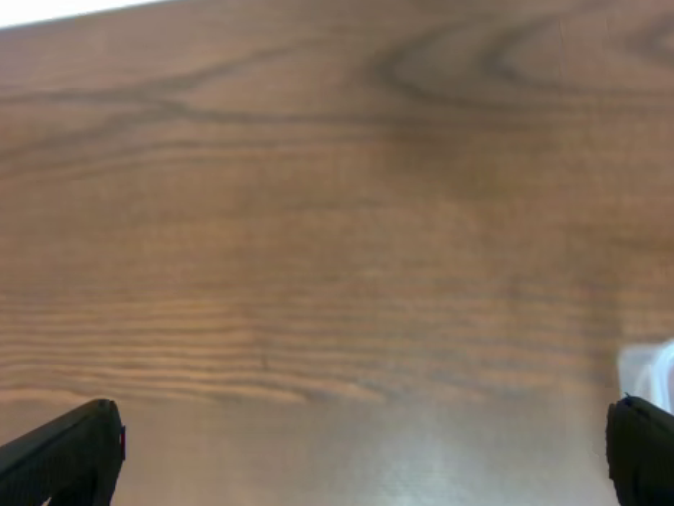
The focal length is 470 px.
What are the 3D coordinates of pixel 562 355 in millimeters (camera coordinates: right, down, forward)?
(157, 71, 312)

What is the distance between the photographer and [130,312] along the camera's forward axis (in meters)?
0.403

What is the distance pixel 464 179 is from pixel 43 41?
0.416m

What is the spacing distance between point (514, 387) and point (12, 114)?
504 mm

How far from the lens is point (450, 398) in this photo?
32.7 cm

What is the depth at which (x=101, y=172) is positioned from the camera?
428 millimetres

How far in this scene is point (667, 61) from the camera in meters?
0.318

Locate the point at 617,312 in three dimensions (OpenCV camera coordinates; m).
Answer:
(0.194, 0.041, 0.306)

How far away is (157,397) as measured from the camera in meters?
0.386

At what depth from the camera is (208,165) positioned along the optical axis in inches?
15.83

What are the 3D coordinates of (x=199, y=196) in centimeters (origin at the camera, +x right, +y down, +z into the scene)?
(-11.3, -4.7, 40.0)

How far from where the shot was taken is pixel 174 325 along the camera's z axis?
0.390 m

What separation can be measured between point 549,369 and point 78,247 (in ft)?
1.301

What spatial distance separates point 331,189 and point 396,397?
0.542ft

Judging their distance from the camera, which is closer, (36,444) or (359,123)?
(36,444)

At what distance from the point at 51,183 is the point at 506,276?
1.317 ft

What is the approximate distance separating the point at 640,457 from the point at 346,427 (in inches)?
11.34

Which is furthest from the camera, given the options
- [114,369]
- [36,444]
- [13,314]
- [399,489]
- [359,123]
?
[13,314]

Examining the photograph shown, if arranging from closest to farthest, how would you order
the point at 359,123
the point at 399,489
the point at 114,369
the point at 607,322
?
1. the point at 607,322
2. the point at 399,489
3. the point at 359,123
4. the point at 114,369

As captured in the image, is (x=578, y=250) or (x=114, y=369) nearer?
(x=578, y=250)

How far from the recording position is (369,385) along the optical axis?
34.4cm

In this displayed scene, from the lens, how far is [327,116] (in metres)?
0.380
